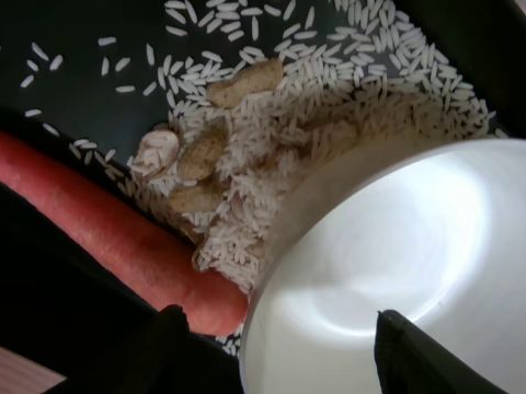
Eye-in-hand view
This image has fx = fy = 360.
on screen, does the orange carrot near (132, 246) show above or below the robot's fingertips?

above

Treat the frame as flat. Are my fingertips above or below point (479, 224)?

below

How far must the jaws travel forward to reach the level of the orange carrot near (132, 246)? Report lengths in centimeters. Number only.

4.2

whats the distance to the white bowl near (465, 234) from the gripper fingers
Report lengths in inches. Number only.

3.4

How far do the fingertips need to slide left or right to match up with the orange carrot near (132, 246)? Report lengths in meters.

left 0.056

